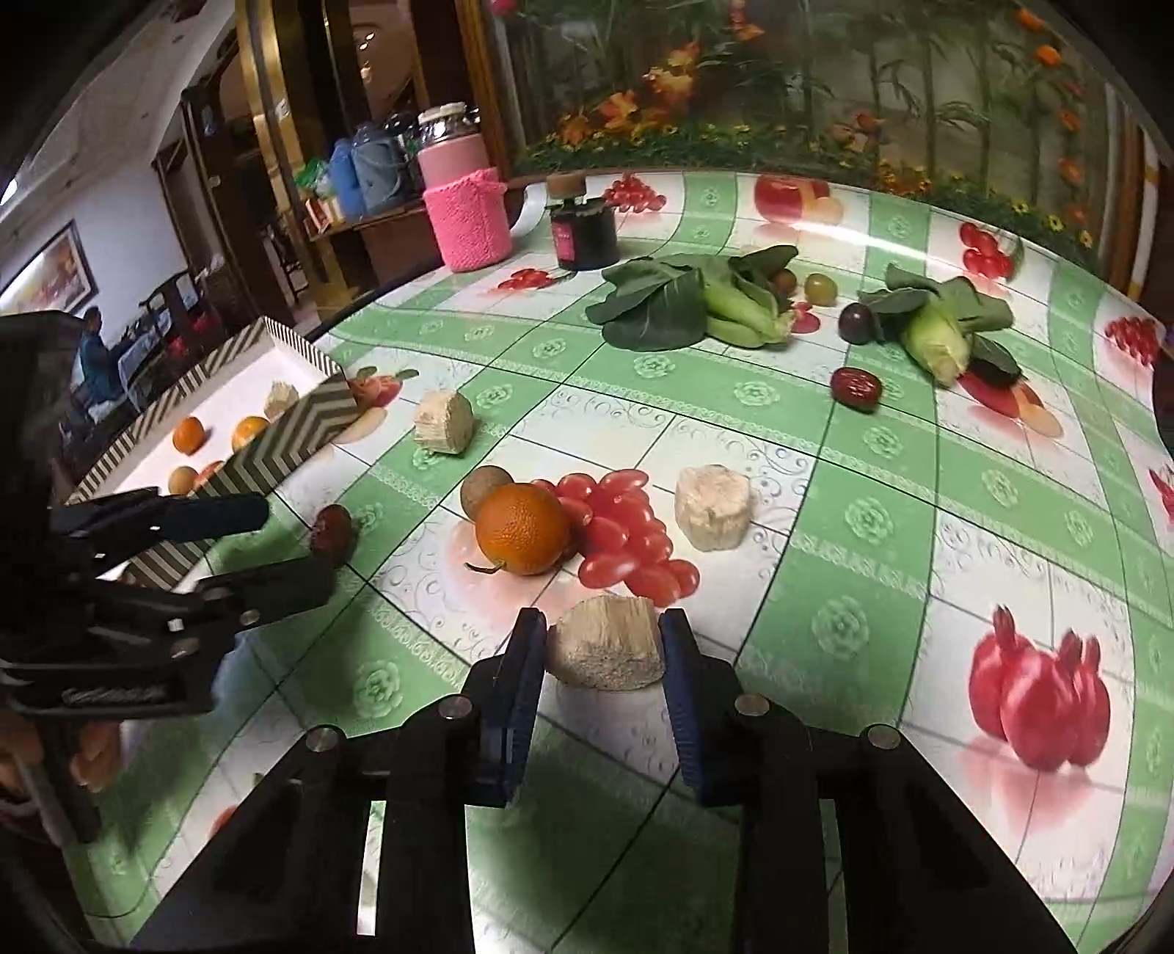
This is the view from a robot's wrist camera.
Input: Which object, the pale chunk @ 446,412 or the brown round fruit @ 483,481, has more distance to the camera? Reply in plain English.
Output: It's the pale chunk.
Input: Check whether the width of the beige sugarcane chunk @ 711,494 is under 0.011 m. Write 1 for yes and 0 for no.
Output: 0
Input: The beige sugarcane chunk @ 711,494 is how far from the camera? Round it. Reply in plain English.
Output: I'd say 0.15 m.
